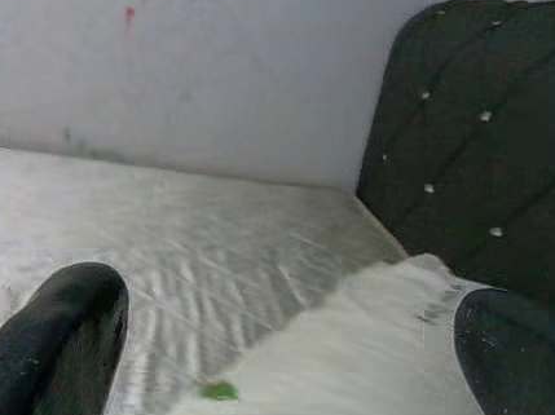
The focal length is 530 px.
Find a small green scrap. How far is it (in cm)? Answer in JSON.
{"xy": [220, 392], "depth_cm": 52.2}
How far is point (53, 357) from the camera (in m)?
0.07
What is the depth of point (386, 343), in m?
0.57
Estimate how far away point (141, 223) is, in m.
1.14
